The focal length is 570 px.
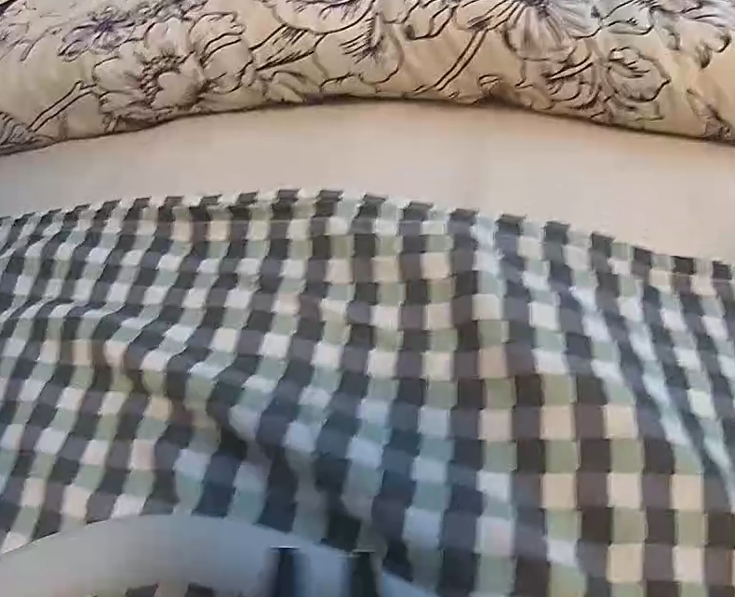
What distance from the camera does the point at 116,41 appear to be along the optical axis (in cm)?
32.3

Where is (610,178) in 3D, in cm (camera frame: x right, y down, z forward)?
(12.2, -6.5, 27.0)

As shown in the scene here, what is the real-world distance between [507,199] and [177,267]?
147 millimetres

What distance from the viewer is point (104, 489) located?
154mm

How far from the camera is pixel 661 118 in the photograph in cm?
29.6

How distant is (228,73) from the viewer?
12.50 inches

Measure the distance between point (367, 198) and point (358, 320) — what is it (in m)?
0.06

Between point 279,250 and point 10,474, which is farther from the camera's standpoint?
point 279,250

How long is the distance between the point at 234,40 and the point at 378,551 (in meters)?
0.29

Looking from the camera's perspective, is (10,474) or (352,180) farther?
(352,180)

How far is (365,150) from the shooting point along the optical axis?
0.29m

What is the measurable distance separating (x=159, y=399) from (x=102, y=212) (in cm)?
12.5

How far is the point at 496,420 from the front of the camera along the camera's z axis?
16.3 centimetres

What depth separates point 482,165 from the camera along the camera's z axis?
0.28m

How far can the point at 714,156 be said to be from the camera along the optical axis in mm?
291

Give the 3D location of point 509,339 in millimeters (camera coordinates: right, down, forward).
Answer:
(44, 12, 175)

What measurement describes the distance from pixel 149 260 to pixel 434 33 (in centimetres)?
19.4

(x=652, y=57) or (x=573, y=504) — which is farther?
(x=652, y=57)

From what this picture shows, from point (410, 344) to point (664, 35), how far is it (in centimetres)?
25.5

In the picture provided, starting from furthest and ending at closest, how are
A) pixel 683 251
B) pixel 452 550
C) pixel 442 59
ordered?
pixel 442 59 > pixel 683 251 > pixel 452 550

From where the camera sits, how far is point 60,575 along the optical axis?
122 mm

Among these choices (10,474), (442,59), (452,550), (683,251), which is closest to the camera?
(452,550)

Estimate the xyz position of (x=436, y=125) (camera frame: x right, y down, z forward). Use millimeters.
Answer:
(39, -99, 313)
